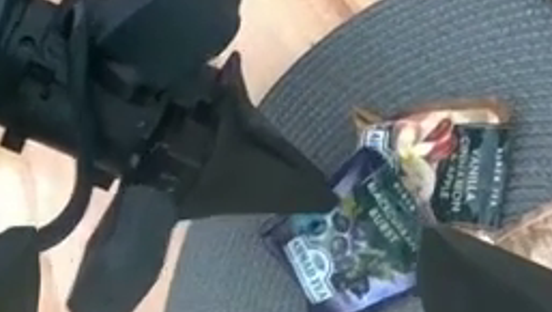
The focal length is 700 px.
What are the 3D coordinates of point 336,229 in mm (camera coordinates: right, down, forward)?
(26, 34, 333)

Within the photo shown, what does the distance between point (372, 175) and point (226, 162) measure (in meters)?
0.08

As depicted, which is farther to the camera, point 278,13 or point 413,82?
point 278,13

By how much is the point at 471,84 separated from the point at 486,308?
23.8 cm

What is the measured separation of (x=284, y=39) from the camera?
1.295ft

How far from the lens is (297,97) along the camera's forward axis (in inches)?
14.74

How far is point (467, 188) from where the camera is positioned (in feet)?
0.98

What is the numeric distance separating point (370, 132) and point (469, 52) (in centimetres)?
5.5

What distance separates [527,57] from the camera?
0.31m

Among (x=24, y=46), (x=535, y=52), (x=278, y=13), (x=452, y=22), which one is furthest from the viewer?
(x=278, y=13)

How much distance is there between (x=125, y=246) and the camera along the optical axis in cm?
22.4

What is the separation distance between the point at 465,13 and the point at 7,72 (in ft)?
0.67

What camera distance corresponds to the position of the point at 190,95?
0.934 feet

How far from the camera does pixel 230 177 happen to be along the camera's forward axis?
292 millimetres

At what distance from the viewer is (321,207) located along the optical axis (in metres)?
0.32

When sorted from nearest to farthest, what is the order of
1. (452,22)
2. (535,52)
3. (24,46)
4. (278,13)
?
1. (24,46)
2. (535,52)
3. (452,22)
4. (278,13)

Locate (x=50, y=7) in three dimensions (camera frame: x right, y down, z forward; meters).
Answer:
(-0.089, -0.058, 0.263)

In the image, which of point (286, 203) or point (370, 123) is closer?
point (286, 203)

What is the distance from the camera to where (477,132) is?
0.30m

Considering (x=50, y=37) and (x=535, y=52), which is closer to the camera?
(x=50, y=37)

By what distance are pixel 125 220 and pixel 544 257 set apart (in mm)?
153

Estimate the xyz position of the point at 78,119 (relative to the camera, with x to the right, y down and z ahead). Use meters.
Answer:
(-0.076, -0.014, 0.257)

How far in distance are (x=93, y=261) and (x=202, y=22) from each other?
0.09 meters
